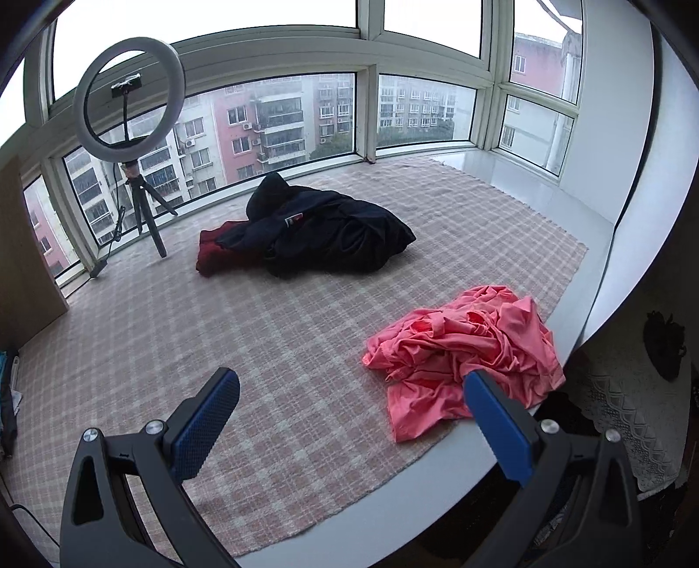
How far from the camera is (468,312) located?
29.5 cm

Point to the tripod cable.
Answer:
[114,238]

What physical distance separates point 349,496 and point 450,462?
11.1 centimetres

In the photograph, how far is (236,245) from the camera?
41.9 cm

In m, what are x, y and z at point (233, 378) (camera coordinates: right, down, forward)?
(-0.050, 0.037, 0.103)

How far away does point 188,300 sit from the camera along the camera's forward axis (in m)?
0.384

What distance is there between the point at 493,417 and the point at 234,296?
0.392 meters

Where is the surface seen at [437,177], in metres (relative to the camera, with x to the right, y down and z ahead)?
(0.265, -0.347, 0.735)

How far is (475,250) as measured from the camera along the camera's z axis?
1.585 feet

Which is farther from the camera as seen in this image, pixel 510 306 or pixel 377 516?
pixel 510 306

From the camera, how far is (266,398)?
28.2 cm

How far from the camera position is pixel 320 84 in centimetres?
58.5

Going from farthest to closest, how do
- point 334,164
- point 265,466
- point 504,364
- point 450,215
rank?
1. point 334,164
2. point 450,215
3. point 504,364
4. point 265,466

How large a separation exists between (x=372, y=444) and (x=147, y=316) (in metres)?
0.395

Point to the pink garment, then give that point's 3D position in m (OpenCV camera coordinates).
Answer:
[463, 345], at (0.120, 0.057, 0.265)

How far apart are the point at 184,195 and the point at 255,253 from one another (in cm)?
37.4

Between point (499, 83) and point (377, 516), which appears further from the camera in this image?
point (499, 83)

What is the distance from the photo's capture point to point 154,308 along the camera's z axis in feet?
1.211

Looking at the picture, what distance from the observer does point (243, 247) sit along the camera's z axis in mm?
415
